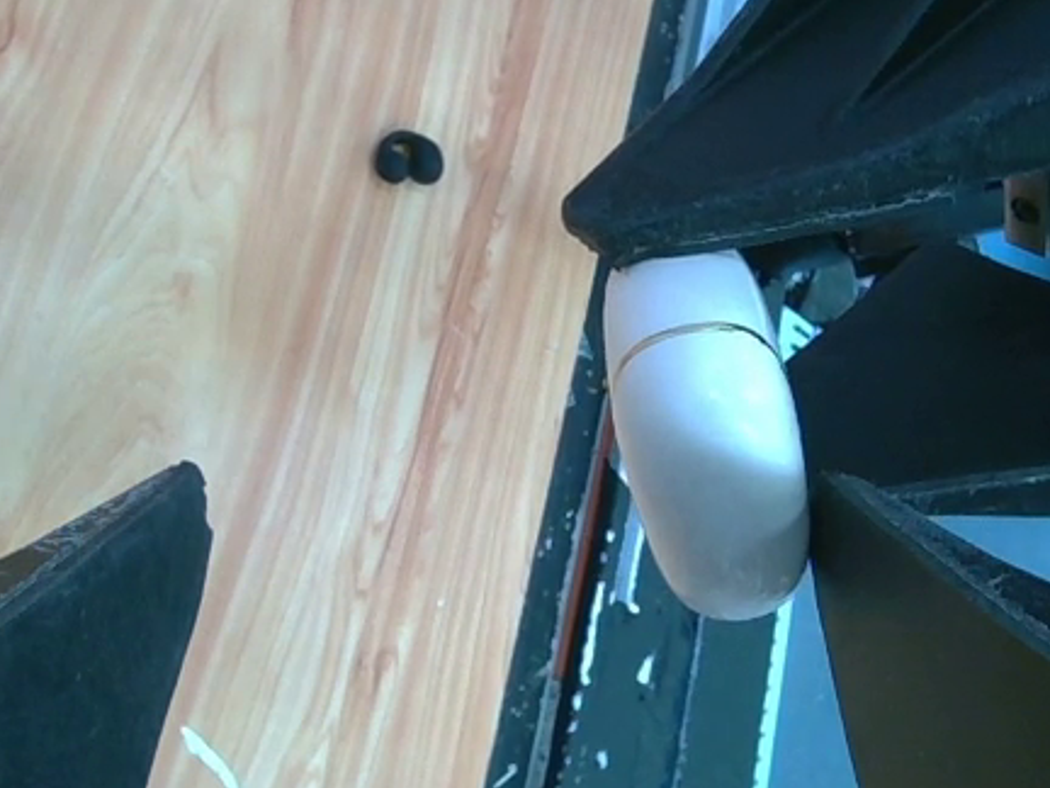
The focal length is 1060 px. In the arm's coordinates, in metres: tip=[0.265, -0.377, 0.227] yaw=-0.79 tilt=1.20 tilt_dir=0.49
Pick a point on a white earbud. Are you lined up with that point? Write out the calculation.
White earbud: pixel (698, 385)
Spot straight below the gripper: (86, 542)
Gap right in the picture ~ 0.003 m
Gap up in the picture ~ 0.011 m
Picture right, in the arm's axes = (cos(yaw), sin(yaw)) = (cos(-0.79), sin(-0.79)) = (0.704, -0.710)
Picture up, in the arm's axes = (-sin(yaw), cos(yaw)) = (0.710, 0.704)
Move = gap right * picture right + gap up * picture up = 0.003 * (0.704, -0.710) + 0.011 * (0.710, 0.704) = (0.010, 0.006) m
Target = tip + move = (0.265, -0.377) + (0.010, 0.006) = (0.275, -0.371) m
Length of the move = sqrt(0.010**2 + 0.006**2) = 0.012 m
Lined up (within 0.02 m)? 0.012 < 0.02, so yes
